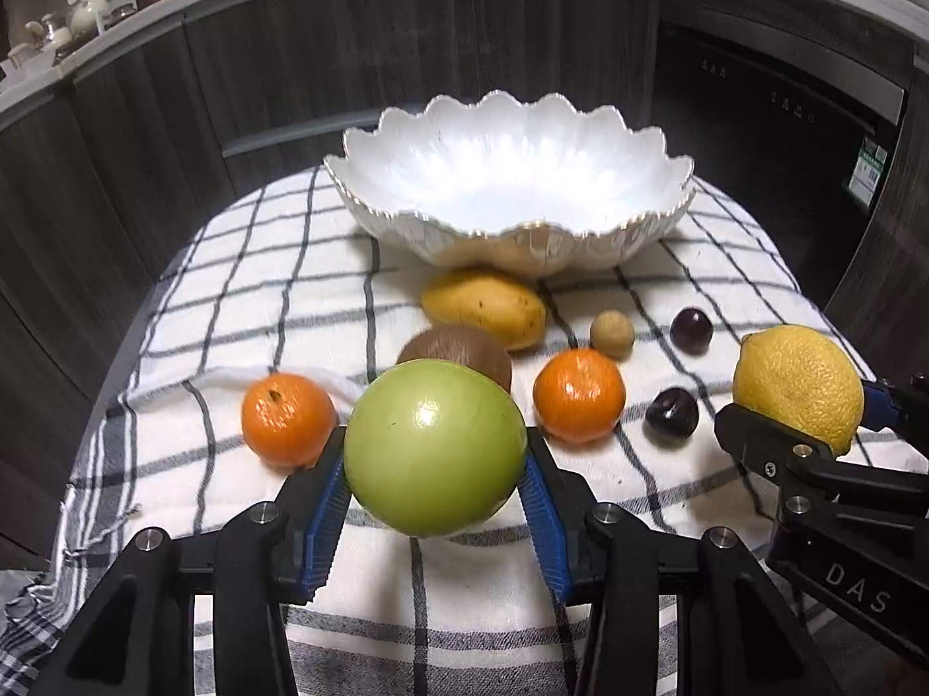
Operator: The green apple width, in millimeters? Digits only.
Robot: 44
